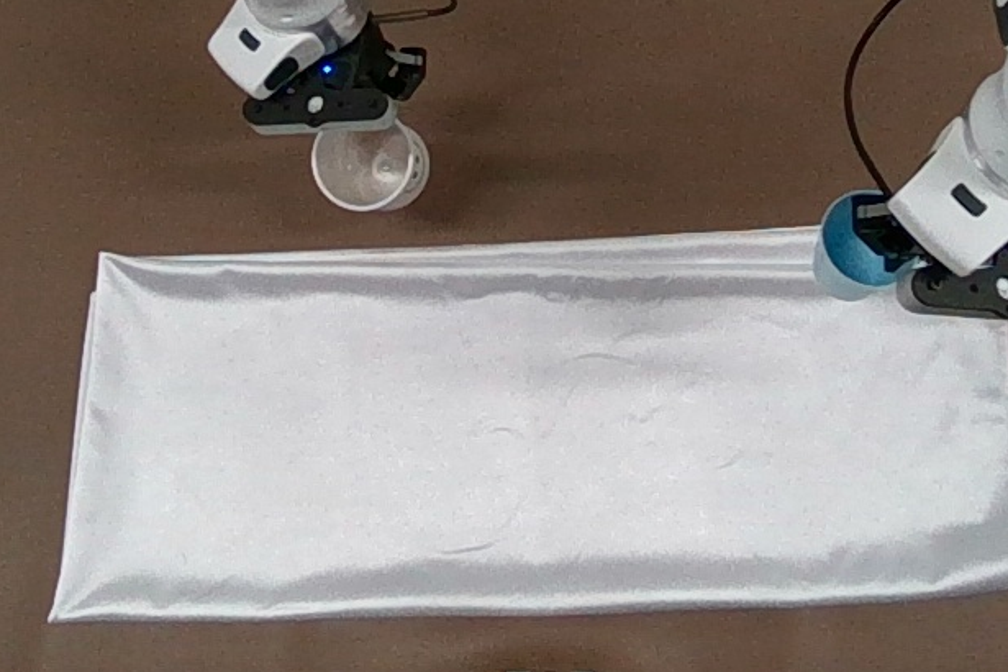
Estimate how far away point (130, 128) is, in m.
1.159
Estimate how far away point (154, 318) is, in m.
1.078
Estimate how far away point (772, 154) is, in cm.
113.1
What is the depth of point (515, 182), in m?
1.126
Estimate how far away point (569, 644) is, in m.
0.961
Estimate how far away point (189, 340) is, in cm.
107.2
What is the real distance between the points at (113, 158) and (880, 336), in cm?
80.9
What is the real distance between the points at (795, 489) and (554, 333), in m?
0.268
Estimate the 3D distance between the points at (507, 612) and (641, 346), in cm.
27.4
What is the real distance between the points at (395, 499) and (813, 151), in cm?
54.5
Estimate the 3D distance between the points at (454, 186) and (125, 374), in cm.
37.2
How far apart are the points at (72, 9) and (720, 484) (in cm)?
86.2
